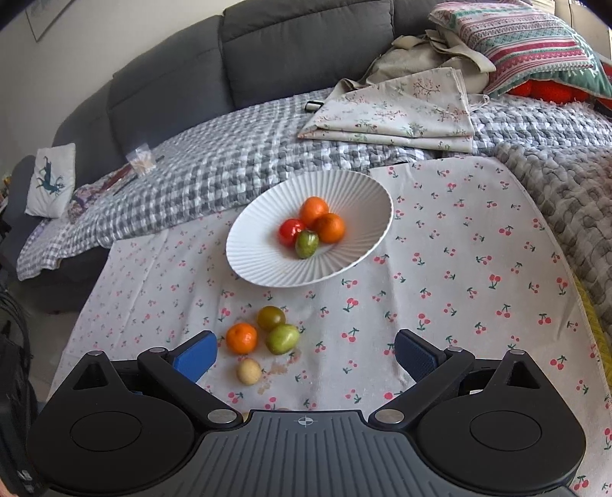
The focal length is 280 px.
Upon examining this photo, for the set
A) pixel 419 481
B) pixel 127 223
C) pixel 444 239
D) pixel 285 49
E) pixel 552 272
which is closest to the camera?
pixel 419 481

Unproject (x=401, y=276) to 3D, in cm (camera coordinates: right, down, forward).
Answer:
(10.2, 1.3, 29.6)

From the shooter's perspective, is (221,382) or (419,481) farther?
(221,382)

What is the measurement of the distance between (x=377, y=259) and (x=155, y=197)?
48.1 cm

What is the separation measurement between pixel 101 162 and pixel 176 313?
3.706 ft

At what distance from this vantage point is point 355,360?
250 mm

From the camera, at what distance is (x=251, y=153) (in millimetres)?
511

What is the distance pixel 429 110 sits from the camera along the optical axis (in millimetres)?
433

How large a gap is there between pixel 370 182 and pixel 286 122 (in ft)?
1.085

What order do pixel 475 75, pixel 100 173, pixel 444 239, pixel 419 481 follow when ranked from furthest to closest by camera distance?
pixel 100 173, pixel 475 75, pixel 444 239, pixel 419 481

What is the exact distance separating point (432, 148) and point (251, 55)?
2.369ft

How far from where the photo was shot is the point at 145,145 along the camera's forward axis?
0.652 m

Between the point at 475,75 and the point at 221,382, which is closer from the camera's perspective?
the point at 221,382

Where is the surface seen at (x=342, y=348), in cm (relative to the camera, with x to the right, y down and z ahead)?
(3.4, 8.0, 26.2)

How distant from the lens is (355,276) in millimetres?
318

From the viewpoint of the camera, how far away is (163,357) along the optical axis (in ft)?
0.289

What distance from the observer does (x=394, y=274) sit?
11.84 inches

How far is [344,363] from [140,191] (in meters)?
0.589

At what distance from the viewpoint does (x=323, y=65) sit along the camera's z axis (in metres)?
0.703

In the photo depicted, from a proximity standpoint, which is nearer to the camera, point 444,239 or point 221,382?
point 221,382

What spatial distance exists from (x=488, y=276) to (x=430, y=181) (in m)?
0.175

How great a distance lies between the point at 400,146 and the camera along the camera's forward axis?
0.415 m

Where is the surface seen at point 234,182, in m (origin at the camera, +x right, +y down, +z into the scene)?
(-0.130, -0.148, 0.487)
